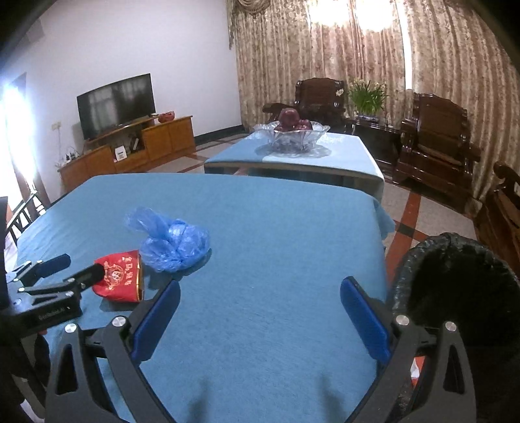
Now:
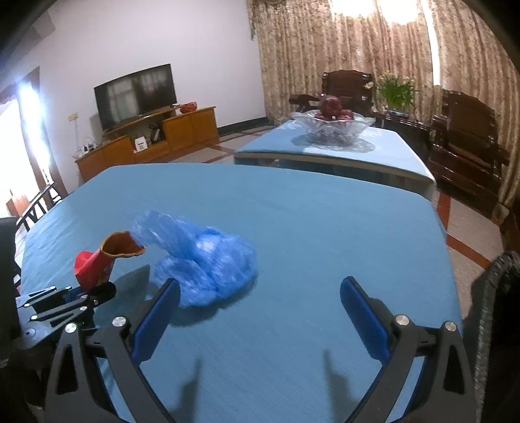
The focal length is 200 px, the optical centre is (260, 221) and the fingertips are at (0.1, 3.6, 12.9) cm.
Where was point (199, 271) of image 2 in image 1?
[170, 247]
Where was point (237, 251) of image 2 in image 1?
[196, 234]
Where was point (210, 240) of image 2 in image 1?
[178, 228]
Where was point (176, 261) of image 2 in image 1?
[154, 240]
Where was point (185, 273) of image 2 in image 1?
[160, 249]
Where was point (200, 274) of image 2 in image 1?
[171, 249]
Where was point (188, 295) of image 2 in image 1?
[161, 264]
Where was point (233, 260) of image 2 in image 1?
[193, 240]
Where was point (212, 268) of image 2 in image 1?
[178, 246]
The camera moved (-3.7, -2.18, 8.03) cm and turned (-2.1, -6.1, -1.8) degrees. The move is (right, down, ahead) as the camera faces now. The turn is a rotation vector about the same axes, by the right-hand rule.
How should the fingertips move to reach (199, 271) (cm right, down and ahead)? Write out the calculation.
In image 1: (170, 247)
Lens distortion: small
With the camera's turn undone = (170, 247) rotated by (2.1, 6.1, 1.8) degrees = (194, 236)
Shift in y = 236 - 271 = -35 px
Pixels from centre = 236 - 221 = 15 px
Depth = (focal length · move down - pixels from centre · move ahead) / shift = (200 · (-2.18) - 15 · 8.03) / (-35) = (-436 - 120.45) / (-35) = -556.45 / (-35) = 15.9 cm
Right of the camera ≈ -5.1 cm
Down from the camera ≈ 4.2 cm
From the fingertips = (right, down, depth) - fingertips = (-5.1, 4.2, 15.9) - (0.1, 3.6, 12.9) = (-5.2, 0.6, 3.0) cm
Would closing now pinch that exact spot? no
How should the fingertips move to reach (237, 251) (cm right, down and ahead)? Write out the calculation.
In image 1: (196, 234)
Lens distortion: small
With the camera's turn undone = (196, 234) rotated by (2.1, 6.1, 1.8) degrees = (219, 225)
Shift in y = 225 - 251 = -26 px
Pixels from centre = 225 - 221 = 4 px
Depth = (focal length · move down - pixels from centre · move ahead) / shift = (200 · (-2.18) - 4 · 8.03) / (-26) = (-436 - 32.12) / (-26) = -468.12 / (-26) = 18.0 cm
Right of the camera = (x - centre x) · depth / focal length = (237 - 260) · 18.0 / 200 = -2.1 cm
Down from the camera = (y - centre y) · depth / focal length = (251 - 221) · 18.0 / 200 = 2.7 cm
From the fingertips = (right, down, depth) - fingertips = (-2.1, 2.7, 18.0) - (0.1, 3.6, 12.9) = (-2.2, -0.9, 5.1) cm
Would closing now pinch that exact spot? no
